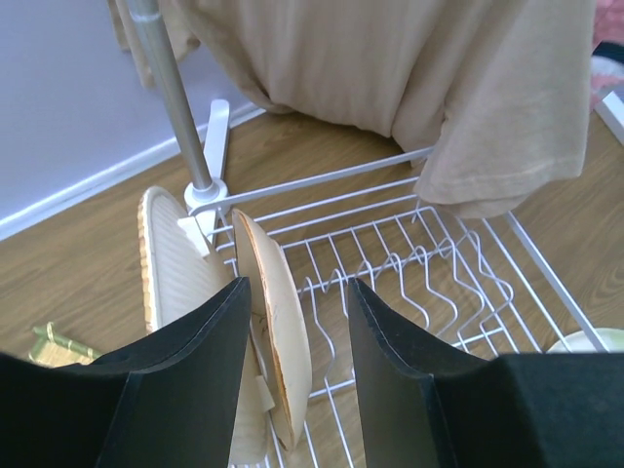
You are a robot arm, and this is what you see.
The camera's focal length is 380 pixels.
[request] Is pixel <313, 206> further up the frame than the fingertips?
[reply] yes
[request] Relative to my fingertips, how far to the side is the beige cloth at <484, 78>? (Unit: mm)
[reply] right 124mm
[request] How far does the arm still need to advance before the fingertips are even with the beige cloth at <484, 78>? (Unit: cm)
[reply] 17.3cm
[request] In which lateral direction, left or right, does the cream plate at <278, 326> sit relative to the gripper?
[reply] left
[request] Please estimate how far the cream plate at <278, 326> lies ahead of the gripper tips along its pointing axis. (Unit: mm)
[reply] 28mm
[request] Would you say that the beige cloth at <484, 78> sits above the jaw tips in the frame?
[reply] yes
